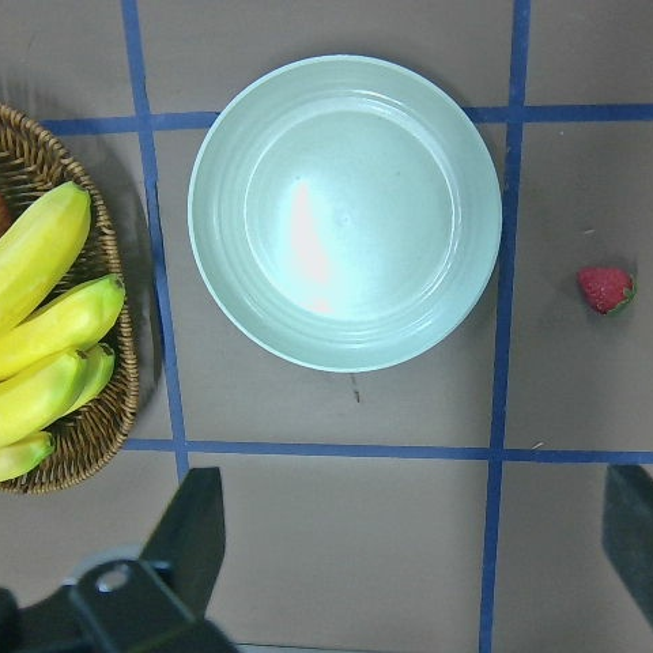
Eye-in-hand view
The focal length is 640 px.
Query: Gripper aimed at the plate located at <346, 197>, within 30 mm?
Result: no
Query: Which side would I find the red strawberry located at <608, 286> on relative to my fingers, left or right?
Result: right
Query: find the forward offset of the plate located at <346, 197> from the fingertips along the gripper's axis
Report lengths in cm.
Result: 27.3 cm
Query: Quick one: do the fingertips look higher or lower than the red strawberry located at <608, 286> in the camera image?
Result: lower
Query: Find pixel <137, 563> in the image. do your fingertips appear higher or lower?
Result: higher
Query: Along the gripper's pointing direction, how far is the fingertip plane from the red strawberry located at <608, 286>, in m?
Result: 0.248 m
